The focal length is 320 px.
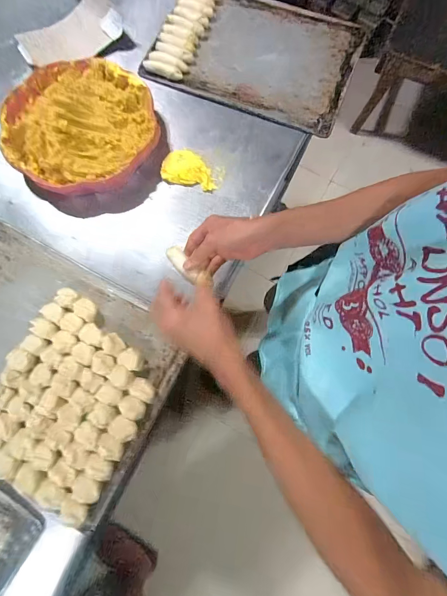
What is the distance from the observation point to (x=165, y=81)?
65.8 centimetres

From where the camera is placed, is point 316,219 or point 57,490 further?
point 57,490

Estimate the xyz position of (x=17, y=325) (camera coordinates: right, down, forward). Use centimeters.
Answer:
(-36.1, 4.4, 55.8)

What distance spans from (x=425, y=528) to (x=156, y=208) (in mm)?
568

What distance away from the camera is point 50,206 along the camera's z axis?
1.956 feet

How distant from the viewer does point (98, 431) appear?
1.703 feet

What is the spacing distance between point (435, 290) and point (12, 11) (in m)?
1.057

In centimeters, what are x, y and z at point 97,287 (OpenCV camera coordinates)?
(-23.2, -2.4, 58.0)

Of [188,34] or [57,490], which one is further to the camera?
[188,34]

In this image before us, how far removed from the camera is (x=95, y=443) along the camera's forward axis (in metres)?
0.514

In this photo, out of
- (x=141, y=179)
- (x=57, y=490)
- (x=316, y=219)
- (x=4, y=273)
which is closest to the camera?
(x=316, y=219)

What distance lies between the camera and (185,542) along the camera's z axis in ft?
4.655

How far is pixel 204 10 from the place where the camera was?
674 millimetres

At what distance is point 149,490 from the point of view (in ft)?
4.581

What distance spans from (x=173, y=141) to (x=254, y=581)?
169.2 centimetres

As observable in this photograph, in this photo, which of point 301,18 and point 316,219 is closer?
point 316,219

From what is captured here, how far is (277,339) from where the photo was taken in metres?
0.551

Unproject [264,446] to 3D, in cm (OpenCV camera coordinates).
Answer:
(4.5, 16.4, 39.2)

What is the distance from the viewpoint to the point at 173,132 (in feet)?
2.104

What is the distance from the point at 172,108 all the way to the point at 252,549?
5.657ft

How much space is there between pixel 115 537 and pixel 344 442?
125.1 cm

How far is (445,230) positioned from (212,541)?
1.607m

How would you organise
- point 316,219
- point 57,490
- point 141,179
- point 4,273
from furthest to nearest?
point 141,179, point 4,273, point 57,490, point 316,219
